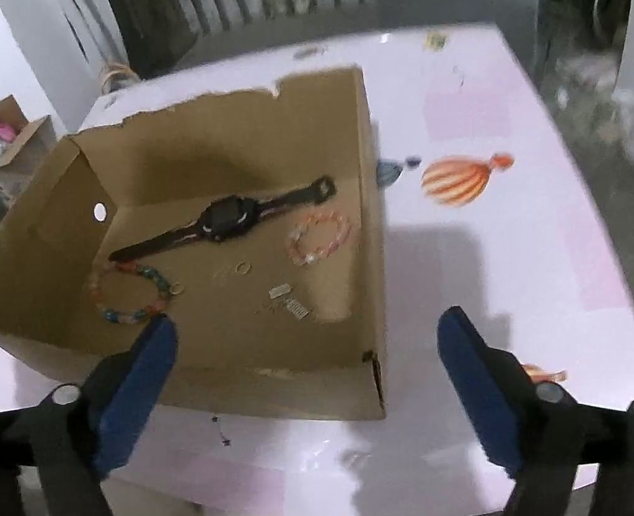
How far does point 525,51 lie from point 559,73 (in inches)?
18.12

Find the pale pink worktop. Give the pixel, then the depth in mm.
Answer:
[526,242], 262 mm

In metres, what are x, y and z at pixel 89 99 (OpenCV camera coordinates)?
(-0.900, -0.605, 1.216)

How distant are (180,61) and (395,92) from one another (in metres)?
2.034

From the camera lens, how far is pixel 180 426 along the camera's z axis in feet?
0.774

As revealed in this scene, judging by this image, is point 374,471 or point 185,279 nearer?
point 374,471

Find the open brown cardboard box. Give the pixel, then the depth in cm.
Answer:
(359, 384), 14.3 cm

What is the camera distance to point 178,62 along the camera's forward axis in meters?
1.945

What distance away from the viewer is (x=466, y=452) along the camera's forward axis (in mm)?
192

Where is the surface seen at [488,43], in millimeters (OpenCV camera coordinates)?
(253, -301, 448)

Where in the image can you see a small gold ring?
(177, 286)

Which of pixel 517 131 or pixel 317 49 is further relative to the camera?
pixel 317 49

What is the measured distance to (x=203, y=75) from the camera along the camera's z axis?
0.570 meters

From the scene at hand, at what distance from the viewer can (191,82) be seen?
56.2 centimetres

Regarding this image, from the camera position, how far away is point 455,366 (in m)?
0.093

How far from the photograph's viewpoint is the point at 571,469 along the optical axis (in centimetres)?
4.9

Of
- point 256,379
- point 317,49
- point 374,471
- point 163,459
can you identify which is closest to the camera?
point 256,379

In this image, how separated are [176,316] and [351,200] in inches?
6.91

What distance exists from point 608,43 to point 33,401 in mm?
2008

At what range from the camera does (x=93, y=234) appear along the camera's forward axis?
1.155 ft
